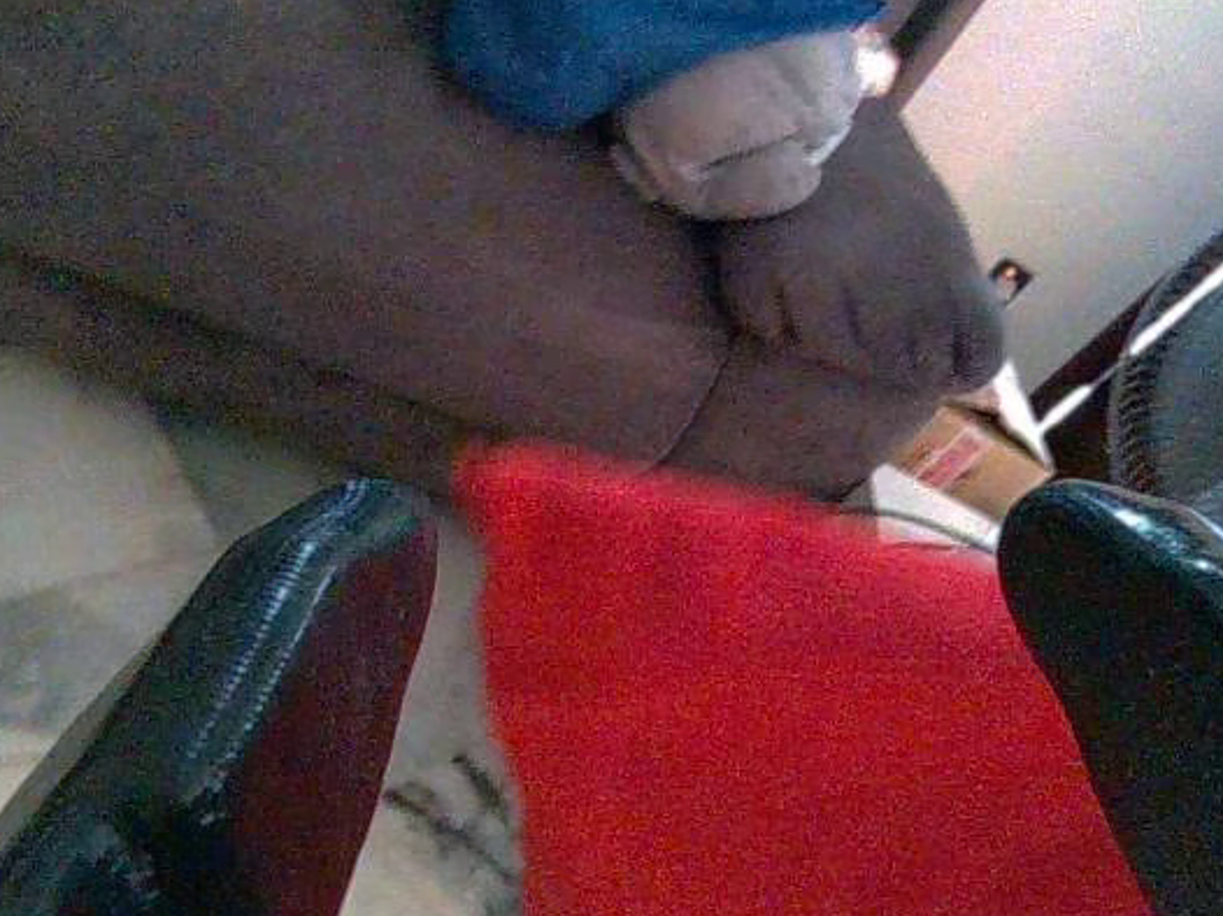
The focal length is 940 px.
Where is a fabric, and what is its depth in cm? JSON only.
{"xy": [733, 140], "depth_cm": 78.7}
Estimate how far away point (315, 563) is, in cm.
7.5
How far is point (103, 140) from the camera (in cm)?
65.5
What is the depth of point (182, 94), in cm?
66.2
